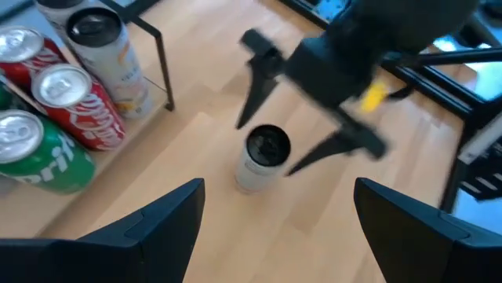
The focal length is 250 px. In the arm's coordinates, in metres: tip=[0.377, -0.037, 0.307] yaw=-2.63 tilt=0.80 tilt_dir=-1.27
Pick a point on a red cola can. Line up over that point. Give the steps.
Red cola can: at (70, 94)
Spot straight below the gripper: (217, 240)
Offset right in the image ≈ -0.173 m
Offset up in the image ≈ 0.128 m
Image right, in the arm's axes = (cos(yaw), sin(yaw)) = (cos(-2.63), sin(-2.63)) = (-0.872, -0.490)
Image up, in the arm's axes = (-sin(yaw), cos(yaw)) = (0.490, -0.872)
Move = offset right × image right + offset up × image up = -0.173 × (-0.872, -0.490) + 0.128 × (0.490, -0.872) = (0.214, -0.027) m
New position = tip + move = (0.377, -0.037) + (0.214, -0.027) = (0.591, -0.064) m
Length of the move = √(0.214² + (-0.027)²) = 0.216 m
Lined up to begin with (within 0.02 m)? 0.216 ≥ 0.02, so no
